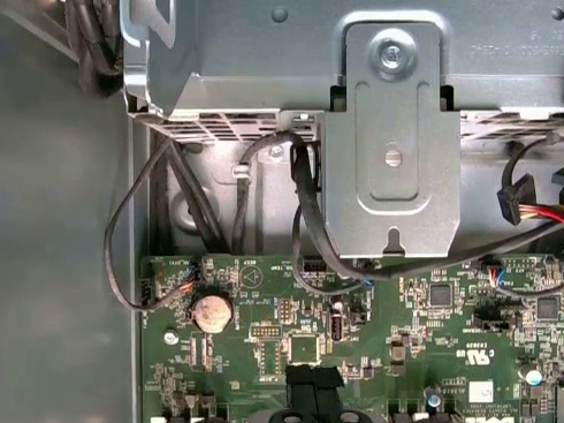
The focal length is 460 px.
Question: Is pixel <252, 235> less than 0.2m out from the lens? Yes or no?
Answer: No

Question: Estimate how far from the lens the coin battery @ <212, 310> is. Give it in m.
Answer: 0.241m

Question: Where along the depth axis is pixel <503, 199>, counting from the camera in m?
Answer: 0.204m

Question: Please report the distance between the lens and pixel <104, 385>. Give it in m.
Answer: 0.207m

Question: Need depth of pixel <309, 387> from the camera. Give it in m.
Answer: 0.135m

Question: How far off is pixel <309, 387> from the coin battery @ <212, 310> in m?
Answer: 0.115m

